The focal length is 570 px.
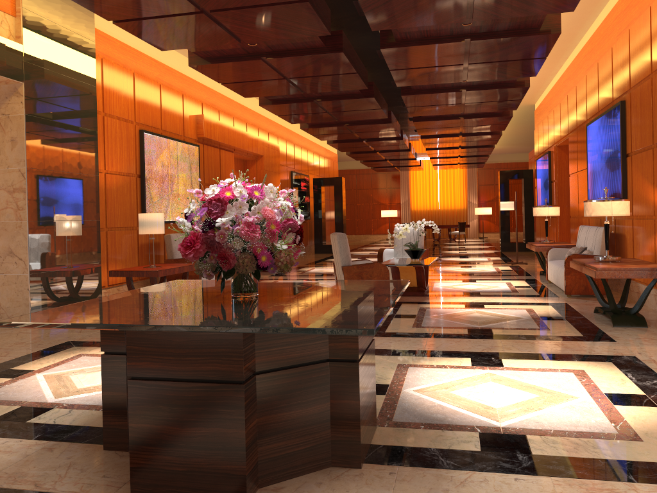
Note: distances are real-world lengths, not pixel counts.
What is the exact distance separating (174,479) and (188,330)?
680 mm

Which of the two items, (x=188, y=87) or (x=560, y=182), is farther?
(x=560, y=182)

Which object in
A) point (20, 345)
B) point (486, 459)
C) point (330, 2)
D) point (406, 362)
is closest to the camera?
point (486, 459)

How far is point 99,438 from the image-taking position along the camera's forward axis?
3.02 metres

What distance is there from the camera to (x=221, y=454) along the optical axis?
2.30 meters

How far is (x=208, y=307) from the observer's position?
262cm

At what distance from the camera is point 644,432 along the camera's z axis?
9.59 feet

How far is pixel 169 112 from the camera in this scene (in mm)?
9697

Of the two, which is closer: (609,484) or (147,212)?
(609,484)

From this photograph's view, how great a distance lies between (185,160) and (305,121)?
10.6ft

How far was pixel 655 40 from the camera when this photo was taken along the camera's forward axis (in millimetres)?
6232

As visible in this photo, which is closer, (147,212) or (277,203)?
(277,203)

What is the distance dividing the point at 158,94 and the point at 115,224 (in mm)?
2516

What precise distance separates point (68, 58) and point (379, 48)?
527 centimetres

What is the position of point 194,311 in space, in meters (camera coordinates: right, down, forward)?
(-0.59, 0.39, 2.52)

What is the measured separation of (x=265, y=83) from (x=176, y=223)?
6.59m

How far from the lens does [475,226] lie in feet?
94.2

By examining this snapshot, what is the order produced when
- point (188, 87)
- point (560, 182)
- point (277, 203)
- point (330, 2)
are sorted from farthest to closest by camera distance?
point (560, 182) > point (188, 87) > point (330, 2) > point (277, 203)

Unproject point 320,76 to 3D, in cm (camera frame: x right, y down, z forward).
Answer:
(-12, -222, 855)

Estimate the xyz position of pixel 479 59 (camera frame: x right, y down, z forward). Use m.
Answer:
(2.08, -2.26, 7.81)

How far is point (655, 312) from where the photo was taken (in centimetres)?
641

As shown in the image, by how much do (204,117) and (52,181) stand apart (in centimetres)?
433

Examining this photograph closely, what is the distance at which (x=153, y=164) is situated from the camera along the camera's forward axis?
9.04 meters
